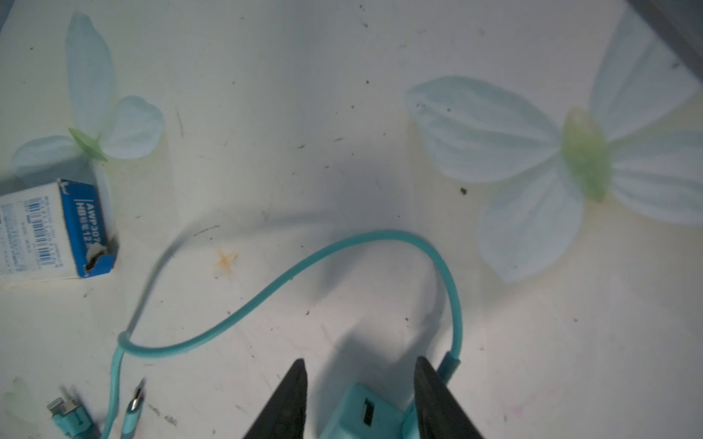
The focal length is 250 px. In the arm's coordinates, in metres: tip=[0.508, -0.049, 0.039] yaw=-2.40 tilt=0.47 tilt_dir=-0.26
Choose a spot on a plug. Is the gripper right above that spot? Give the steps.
Plug: pixel (72, 420)
Going straight down, the gripper lands at: (367, 340)
Error right in the image ~ -0.190 m
Error up in the image ~ -0.068 m
Image right, in the arm's axes = (cos(yaw), sin(yaw)) = (cos(-2.40), sin(-2.40)) = (-0.737, -0.675)
Image up, in the arm's axes = (-sin(yaw), cos(yaw)) = (0.675, -0.737)
Move = error right * image right + error up * image up = -0.190 * (-0.737, -0.675) + (-0.068) * (0.675, -0.737) = (0.094, 0.178) m
Goal = tip + move = (0.508, -0.049) + (0.094, 0.178) = (0.602, 0.129) m
Length of the move = sqrt(0.094**2 + 0.178**2) = 0.201 m
Lined up (within 0.02 m)? 0.201 >= 0.02, so no
